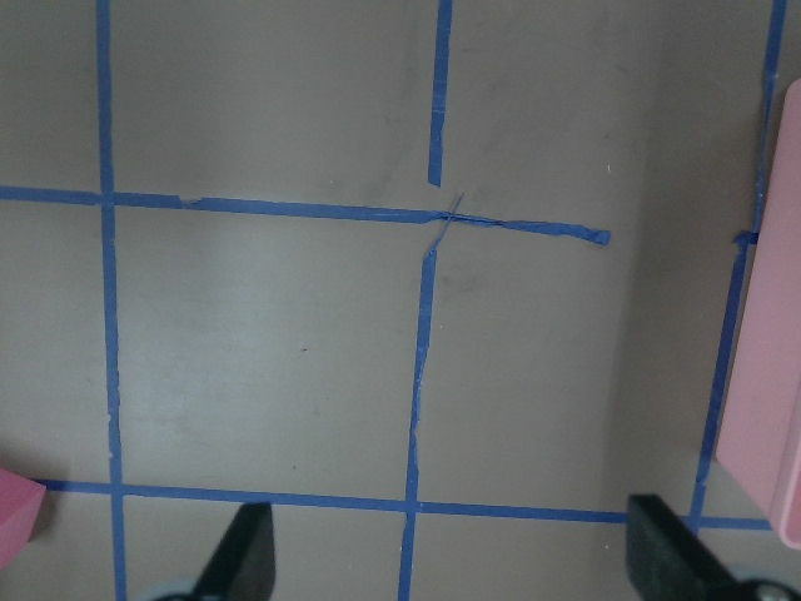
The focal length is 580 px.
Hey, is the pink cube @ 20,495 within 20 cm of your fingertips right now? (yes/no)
No.
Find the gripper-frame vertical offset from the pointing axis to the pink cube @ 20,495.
Down by 12.2 cm.
